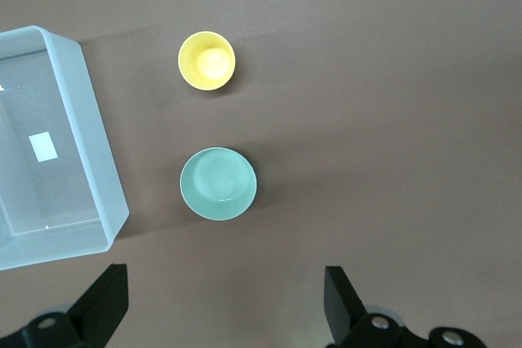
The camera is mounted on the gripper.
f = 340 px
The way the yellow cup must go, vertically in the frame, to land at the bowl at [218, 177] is down.
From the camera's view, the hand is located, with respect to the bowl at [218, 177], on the right.
